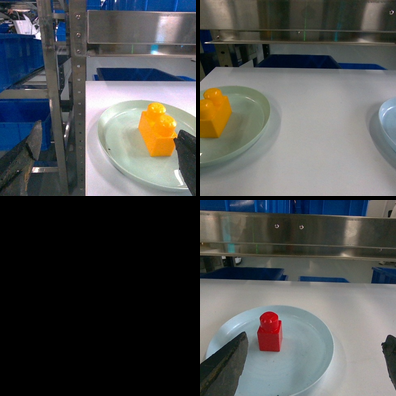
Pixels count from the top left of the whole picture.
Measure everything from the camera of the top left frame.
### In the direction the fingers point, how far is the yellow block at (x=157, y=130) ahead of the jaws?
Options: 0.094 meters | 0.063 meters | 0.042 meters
0.094 meters

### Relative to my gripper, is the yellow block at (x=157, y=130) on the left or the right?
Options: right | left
right

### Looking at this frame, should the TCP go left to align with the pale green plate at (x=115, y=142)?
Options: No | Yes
No

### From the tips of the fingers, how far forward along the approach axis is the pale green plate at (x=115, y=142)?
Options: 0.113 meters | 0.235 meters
0.113 meters

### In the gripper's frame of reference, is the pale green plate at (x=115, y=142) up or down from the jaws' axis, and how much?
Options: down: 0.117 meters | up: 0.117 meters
down: 0.117 meters

